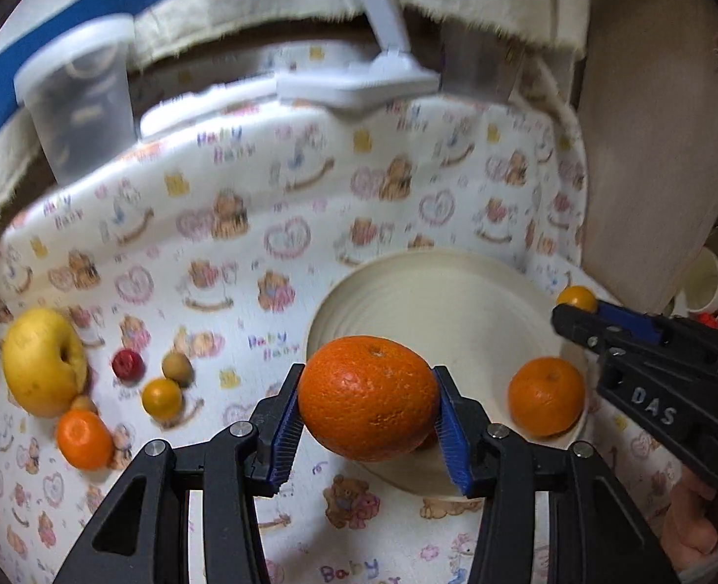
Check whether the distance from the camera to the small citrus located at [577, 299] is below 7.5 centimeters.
No.
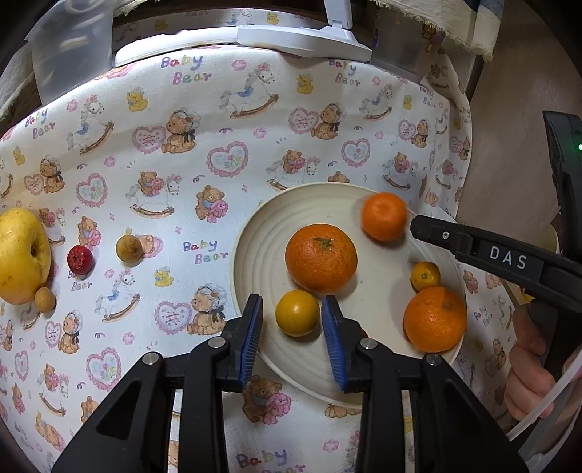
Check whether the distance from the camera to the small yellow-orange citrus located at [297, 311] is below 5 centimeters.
No.
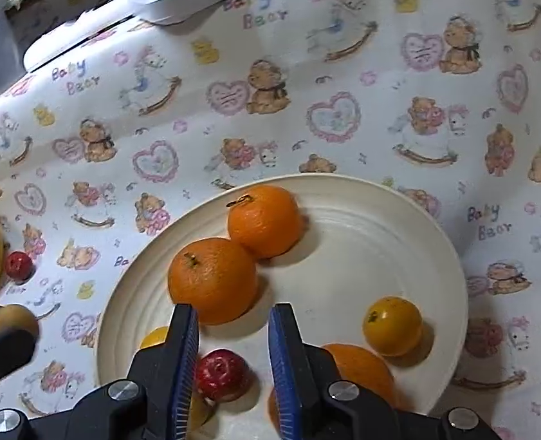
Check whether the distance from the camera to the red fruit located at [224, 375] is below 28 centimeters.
Yes.
